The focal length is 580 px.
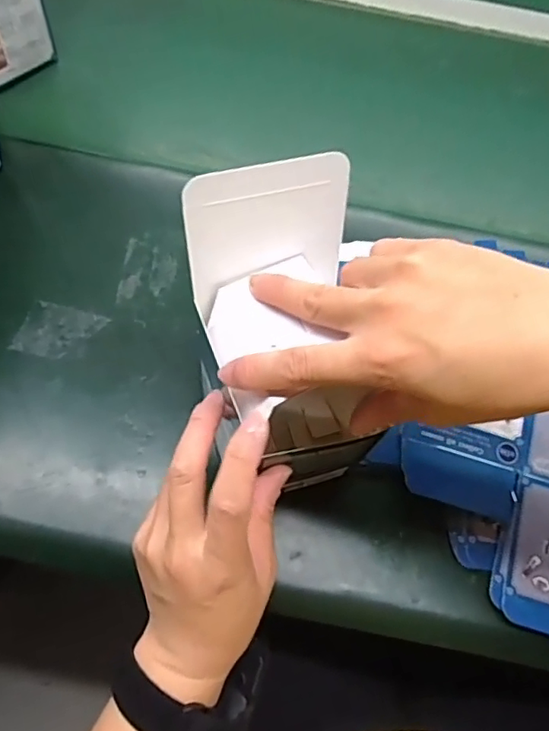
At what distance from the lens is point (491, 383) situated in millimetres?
210

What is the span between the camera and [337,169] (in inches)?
10.90

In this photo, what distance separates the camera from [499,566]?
363 millimetres

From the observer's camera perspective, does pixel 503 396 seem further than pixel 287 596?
No

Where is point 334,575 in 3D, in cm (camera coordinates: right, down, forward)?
(3.9, 13.5, 36.4)

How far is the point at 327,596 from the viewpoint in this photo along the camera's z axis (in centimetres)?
35.8

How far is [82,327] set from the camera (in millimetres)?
419

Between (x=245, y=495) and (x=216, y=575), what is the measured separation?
0.143 ft

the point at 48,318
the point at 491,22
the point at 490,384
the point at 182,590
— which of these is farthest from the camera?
the point at 491,22

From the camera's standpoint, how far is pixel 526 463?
0.386 meters

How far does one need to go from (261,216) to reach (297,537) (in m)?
0.205

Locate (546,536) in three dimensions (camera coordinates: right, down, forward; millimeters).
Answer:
(175, 111, 369)

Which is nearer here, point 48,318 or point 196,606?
point 196,606

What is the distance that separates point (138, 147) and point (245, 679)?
52.5 cm

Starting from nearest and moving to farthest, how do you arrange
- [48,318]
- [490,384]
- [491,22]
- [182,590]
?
[490,384] → [182,590] → [48,318] → [491,22]

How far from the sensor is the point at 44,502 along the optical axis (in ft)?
1.215

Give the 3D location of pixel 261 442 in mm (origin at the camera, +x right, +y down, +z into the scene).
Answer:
(-6, 35, 258)

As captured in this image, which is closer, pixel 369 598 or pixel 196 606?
pixel 196 606

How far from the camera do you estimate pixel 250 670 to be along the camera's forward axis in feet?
1.062

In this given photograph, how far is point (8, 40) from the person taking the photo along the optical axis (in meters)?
0.479

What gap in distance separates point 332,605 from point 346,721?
20.2 centimetres

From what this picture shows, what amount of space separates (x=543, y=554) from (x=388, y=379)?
0.725 ft

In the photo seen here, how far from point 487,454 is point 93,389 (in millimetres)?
273
